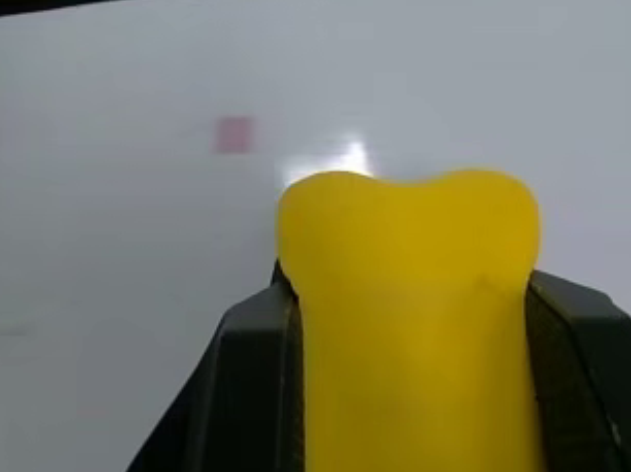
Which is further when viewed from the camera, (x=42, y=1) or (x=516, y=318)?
(x=42, y=1)

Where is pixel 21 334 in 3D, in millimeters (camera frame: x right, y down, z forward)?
(-41, 14, 115)

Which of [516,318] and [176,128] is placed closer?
[516,318]

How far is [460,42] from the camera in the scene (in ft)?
0.452

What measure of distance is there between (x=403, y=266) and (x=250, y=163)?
0.133 feet

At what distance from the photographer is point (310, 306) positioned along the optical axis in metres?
0.094

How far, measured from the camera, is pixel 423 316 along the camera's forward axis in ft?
0.305

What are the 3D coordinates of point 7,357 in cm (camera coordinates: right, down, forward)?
(-4.3, 1.7, 11.3)

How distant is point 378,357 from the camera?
90 millimetres

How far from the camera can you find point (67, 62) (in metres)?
0.136

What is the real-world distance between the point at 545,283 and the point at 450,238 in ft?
0.041

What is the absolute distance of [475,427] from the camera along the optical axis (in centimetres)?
8.5

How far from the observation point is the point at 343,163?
0.128m

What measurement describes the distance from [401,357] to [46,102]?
0.076 metres

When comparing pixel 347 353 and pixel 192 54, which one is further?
pixel 192 54

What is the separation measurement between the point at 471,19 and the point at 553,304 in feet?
0.224

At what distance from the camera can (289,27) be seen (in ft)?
0.457

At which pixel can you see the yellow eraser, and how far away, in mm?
(419, 421), 86 mm
